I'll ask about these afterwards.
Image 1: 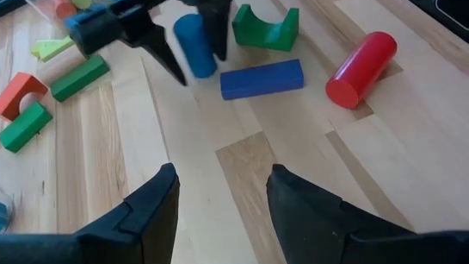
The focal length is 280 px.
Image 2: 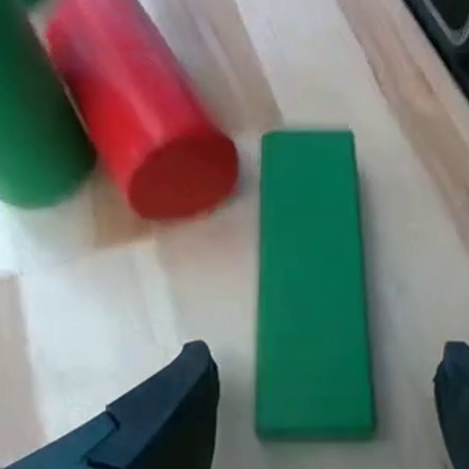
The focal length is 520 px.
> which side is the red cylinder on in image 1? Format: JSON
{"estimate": "right"}
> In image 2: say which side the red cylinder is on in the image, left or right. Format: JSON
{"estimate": "left"}
